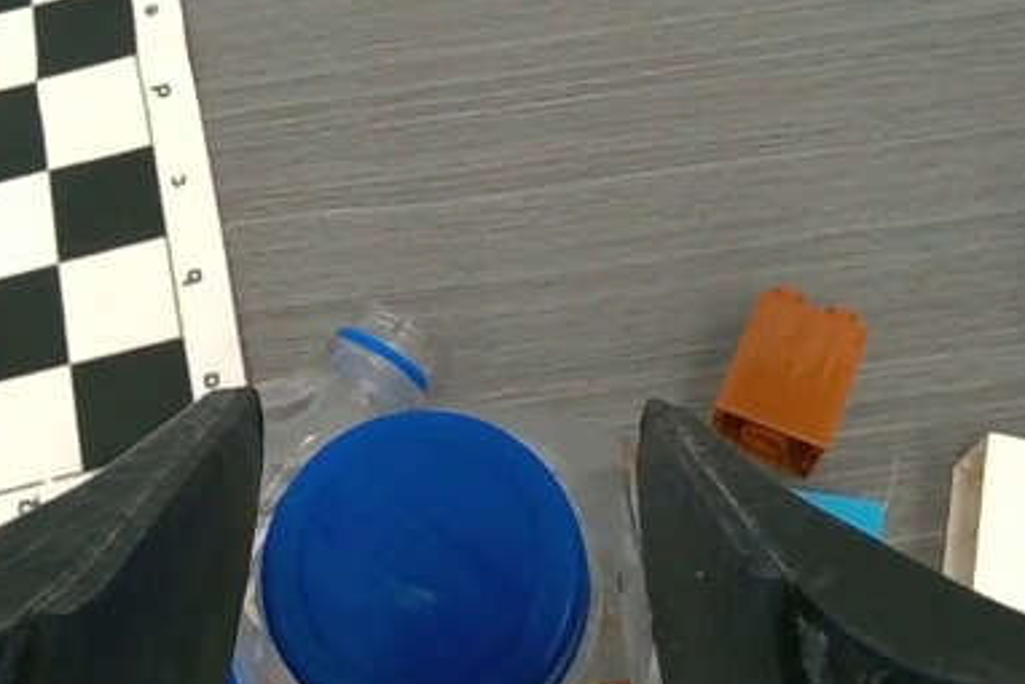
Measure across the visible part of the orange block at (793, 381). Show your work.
Real size ≈ 3.1 cm
Opposite edges: (734, 360), (845, 400)
Size in the image = sqrt((845 - 734)^2 + (400 - 360)^2) = 118 px
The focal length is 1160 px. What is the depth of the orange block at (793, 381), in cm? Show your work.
Depth = focal length * real size / size in the image = 1160 * 3.1 / 118 = 30.5 cm
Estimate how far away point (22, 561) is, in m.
0.092
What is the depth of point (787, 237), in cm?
36.7
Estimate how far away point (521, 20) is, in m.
0.409
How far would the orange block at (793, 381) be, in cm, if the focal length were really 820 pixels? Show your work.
Depth = focal length * real size / size in the image = 820 * 3.1 / 118 = 21.5 cm
